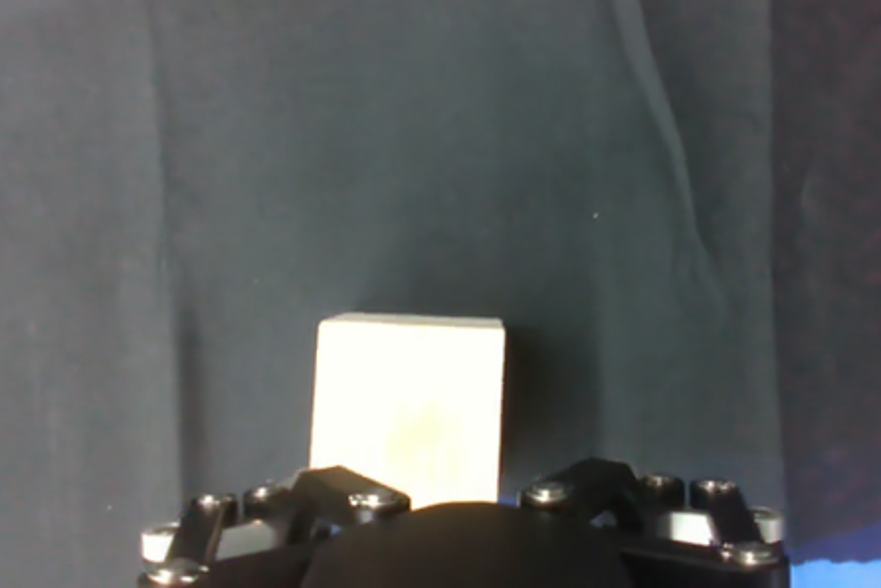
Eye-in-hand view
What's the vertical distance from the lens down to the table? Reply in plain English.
The camera is at 340mm.
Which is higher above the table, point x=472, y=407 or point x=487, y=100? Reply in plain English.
Point x=472, y=407 is higher.
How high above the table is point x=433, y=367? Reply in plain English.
Its height is 57mm.
